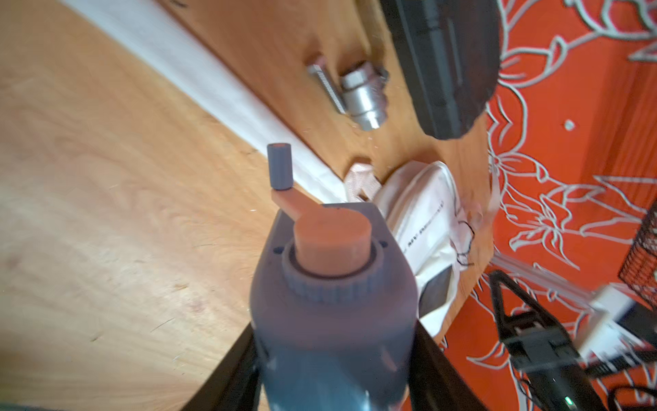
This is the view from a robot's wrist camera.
### Find the real distance, not the image one, between the surface at 170,175 and the surface at 496,125. Give it in cm. Reply in plain English.
Looks like 63.1 cm.

### How much distance separates the camera from the surface at 208,72, in cm? Reply in plain English.
The surface at 208,72 sits about 18.7 cm away.

### So how far is the surface at 551,127 from the surface at 59,262, in cm? Reply in plain English.
Straight line: 72.7 cm.

